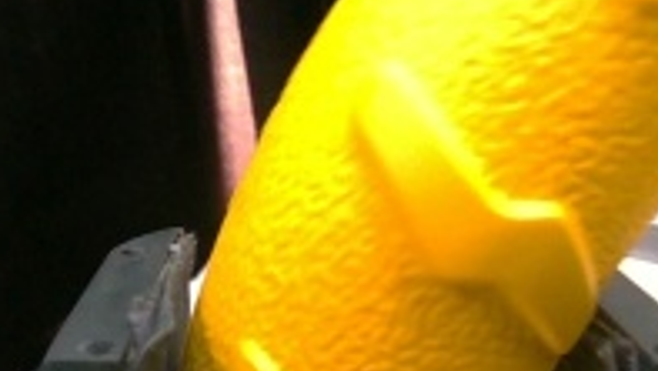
how much farther the point at (151, 55) is than the point at (375, 148) ... 1224 millimeters
the point at (519, 98) or the point at (61, 192) in front ... the point at (519, 98)
estimated 3D distance, the point at (151, 55) to the point at (61, 192) ... 295 millimeters
camera proximity the point at (512, 309) vs the point at (202, 115) ... the point at (512, 309)
